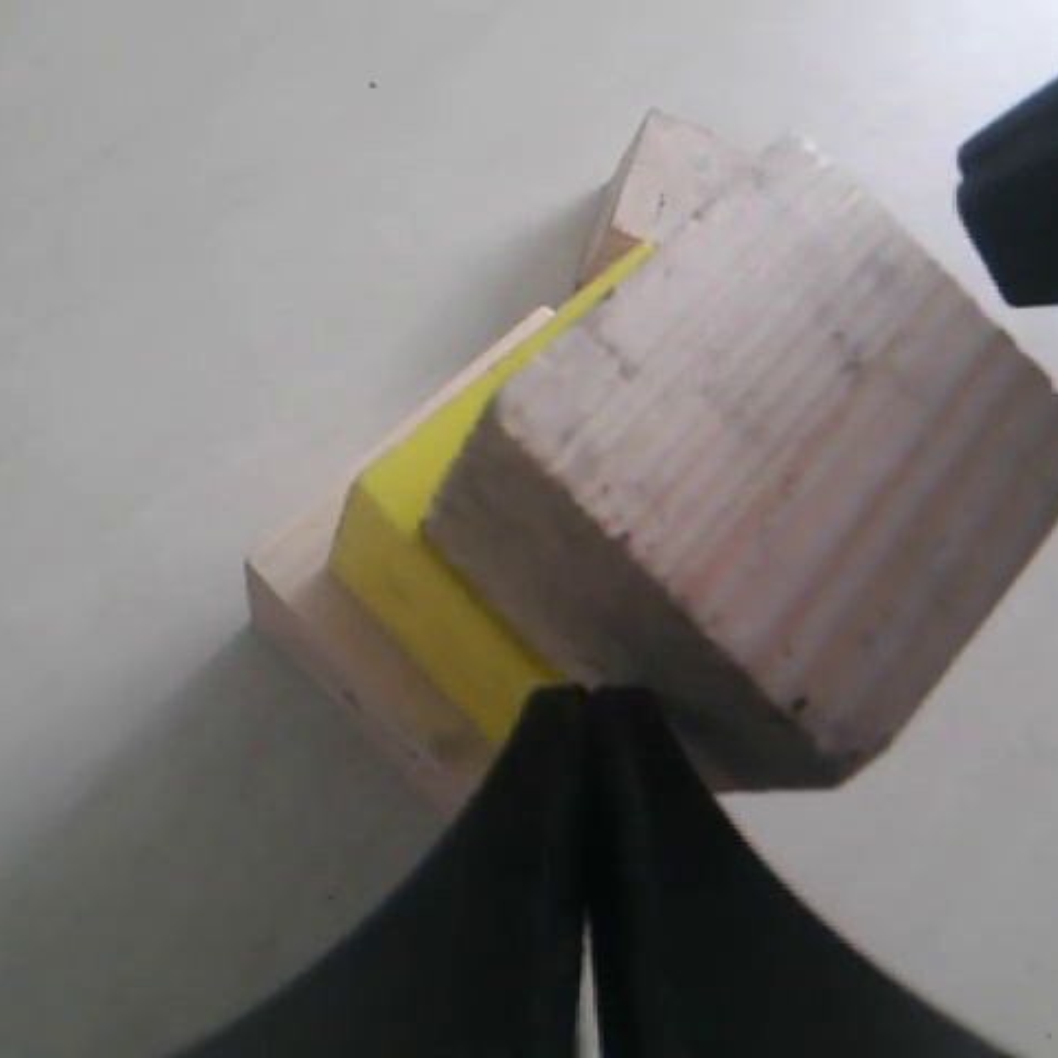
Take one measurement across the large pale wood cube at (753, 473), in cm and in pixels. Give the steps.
True span ≈ 4.8 cm
Edges: (594, 314), (946, 666)
Span in the image = √((946 − 594)² + (666 − 314)²) = 498 px
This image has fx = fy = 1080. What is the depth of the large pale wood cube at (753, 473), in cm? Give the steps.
Distance from the camera = focal length × true span / span in the image = 1080 × 4.8 / 498 = 10.4 cm
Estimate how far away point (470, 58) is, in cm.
32.9
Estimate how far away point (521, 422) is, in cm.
9.9
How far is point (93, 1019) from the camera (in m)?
0.239
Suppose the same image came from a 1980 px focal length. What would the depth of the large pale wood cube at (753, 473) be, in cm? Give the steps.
Distance from the camera = focal length × true span / span in the image = 1980 × 4.8 / 498 = 19.1 cm
